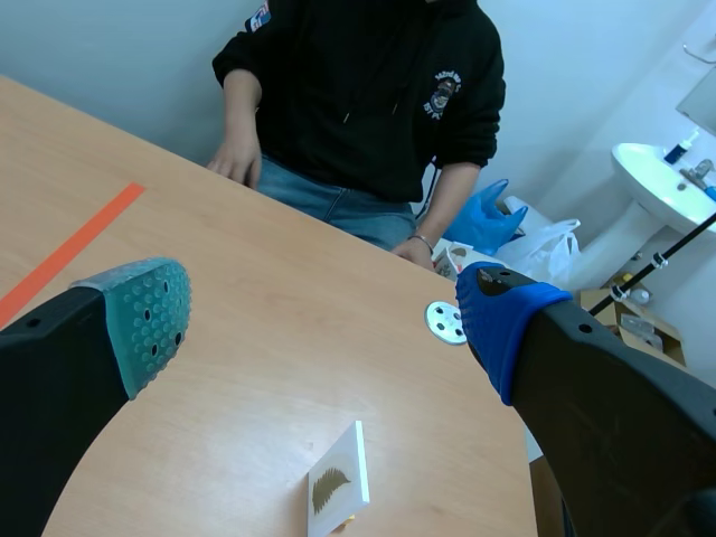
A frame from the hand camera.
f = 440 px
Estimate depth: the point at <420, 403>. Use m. 0.525 metres
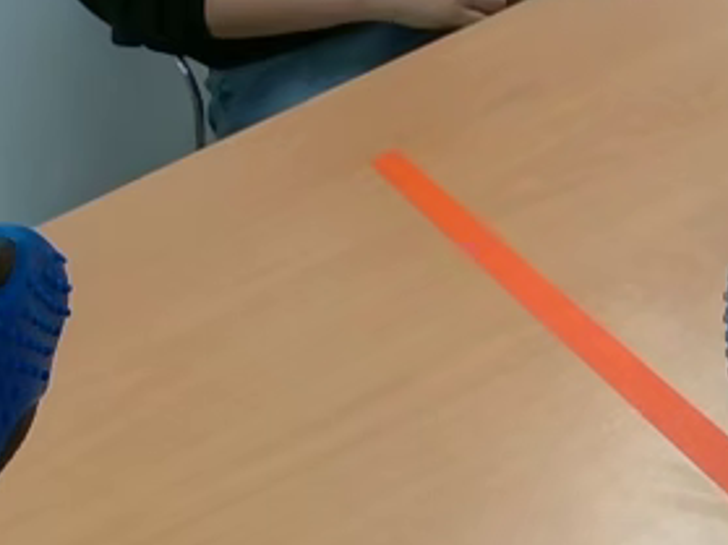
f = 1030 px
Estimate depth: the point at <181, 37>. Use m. 0.898 metres
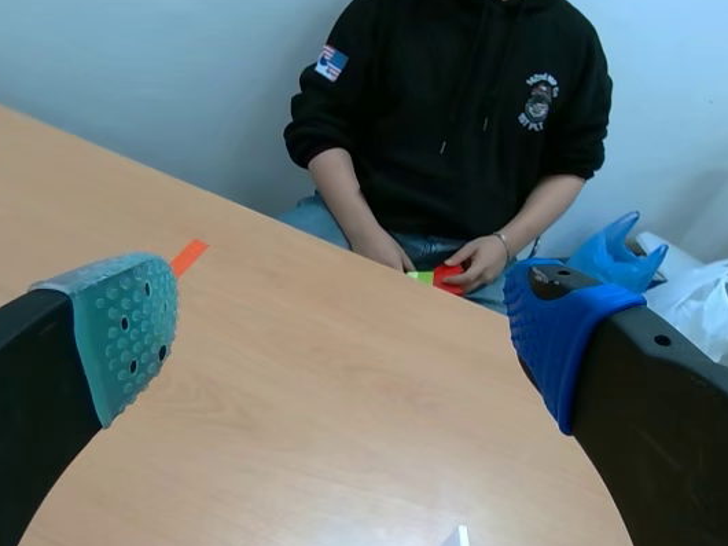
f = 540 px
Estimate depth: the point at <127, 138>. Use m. 1.107 metres
